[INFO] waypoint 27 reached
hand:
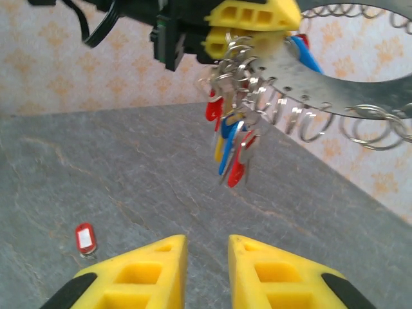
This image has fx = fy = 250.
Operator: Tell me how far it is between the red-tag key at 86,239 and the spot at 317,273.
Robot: ~13.9 inches.
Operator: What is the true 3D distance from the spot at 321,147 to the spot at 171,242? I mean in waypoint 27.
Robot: ~26.4 inches.
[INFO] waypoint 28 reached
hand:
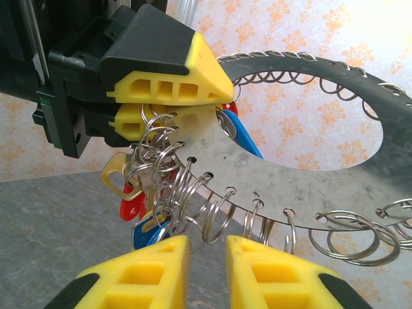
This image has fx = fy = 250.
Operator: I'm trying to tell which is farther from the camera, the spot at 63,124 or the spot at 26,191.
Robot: The spot at 26,191.
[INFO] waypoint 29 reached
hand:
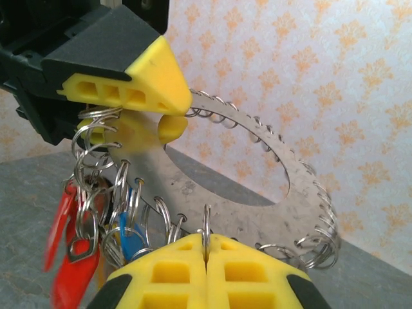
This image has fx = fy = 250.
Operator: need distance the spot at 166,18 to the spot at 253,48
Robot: ~18.5 inches.
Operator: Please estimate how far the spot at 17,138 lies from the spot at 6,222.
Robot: ~12.5 inches.
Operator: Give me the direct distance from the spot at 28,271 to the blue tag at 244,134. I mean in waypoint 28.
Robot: ~16.2 inches.
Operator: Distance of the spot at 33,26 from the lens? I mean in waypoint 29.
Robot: ~4.8 inches.
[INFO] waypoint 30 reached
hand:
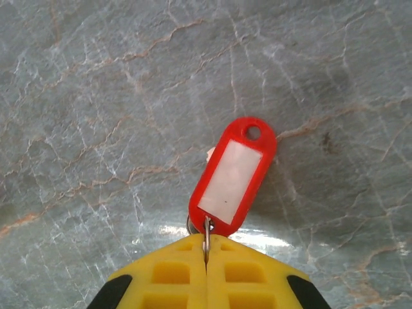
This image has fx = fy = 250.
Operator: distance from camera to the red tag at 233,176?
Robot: ~3.7 inches.
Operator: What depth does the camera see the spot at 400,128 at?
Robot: ~3.3 inches.
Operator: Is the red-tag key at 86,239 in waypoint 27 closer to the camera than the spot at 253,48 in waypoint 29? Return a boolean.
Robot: True
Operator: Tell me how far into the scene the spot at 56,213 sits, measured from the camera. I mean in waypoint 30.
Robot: ~6.1 inches.
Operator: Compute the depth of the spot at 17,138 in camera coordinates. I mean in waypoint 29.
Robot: ~25.3 inches.
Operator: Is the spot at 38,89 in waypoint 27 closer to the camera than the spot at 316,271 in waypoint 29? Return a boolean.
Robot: False
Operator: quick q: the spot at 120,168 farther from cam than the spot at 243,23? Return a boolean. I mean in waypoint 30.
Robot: True
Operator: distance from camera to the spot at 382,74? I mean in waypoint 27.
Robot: ~21.0 inches.
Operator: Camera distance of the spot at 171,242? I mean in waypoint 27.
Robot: ~3.2 inches.
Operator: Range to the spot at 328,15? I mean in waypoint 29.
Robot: ~20.2 inches.
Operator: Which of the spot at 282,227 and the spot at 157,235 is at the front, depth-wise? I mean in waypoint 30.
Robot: The spot at 282,227.
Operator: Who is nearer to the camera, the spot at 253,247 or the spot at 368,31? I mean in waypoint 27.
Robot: The spot at 253,247.
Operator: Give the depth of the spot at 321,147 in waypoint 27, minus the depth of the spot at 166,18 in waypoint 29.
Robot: 18.3 inches.
